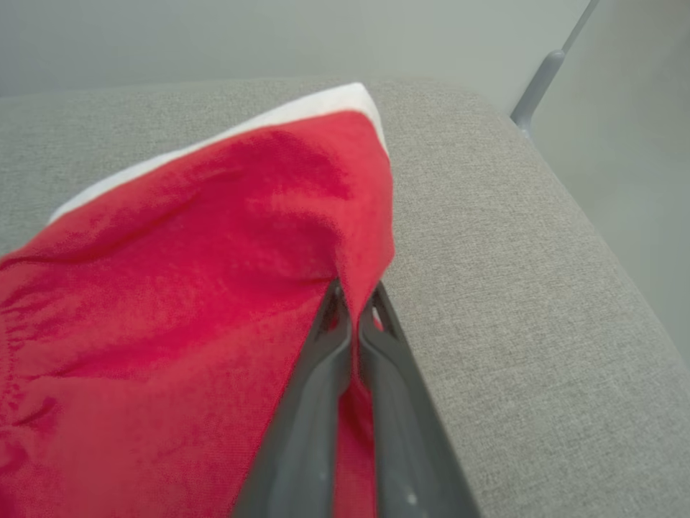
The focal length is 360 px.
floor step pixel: Floor step not visible.
more distant: the spot at (92, 111) or the spot at (629, 409): spot at (92, 111)
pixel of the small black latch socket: Not in this picture.
the red garment at (169, 287) → the spot at (491, 473) length (centimetres): 16.6
